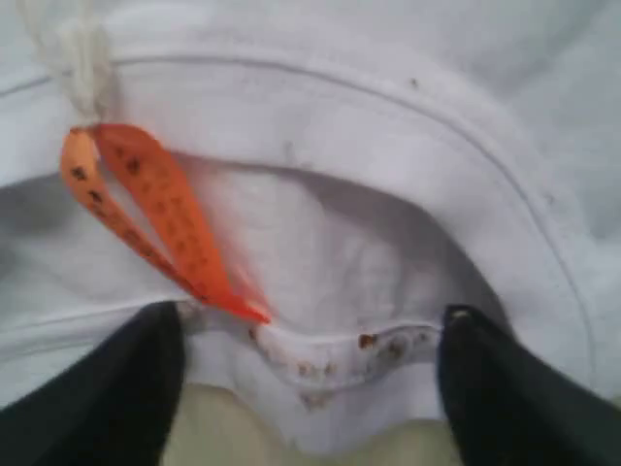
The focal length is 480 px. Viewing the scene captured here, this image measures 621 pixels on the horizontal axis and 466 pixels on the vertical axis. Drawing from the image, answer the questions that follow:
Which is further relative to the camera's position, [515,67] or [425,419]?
[425,419]

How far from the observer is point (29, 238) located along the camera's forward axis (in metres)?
0.092

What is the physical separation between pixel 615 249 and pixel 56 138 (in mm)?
106

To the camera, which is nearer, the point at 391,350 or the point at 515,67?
the point at 515,67

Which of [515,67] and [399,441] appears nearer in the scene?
[515,67]

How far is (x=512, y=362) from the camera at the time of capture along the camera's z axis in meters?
0.088

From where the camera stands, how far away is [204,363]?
11.3 cm

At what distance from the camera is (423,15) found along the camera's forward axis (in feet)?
0.256

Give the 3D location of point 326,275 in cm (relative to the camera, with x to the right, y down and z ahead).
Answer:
(0.4, 1.3, 9.7)

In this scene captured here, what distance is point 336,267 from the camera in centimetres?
9.7

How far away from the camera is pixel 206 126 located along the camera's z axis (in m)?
0.082

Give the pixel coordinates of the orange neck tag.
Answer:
(155, 215)

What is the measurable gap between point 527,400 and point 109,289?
0.080m

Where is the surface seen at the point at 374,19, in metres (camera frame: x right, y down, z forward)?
(0.011, -0.031, 0.078)

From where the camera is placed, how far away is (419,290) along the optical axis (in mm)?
106

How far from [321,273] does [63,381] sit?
49 millimetres

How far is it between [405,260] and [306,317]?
24mm

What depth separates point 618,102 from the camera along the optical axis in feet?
0.281
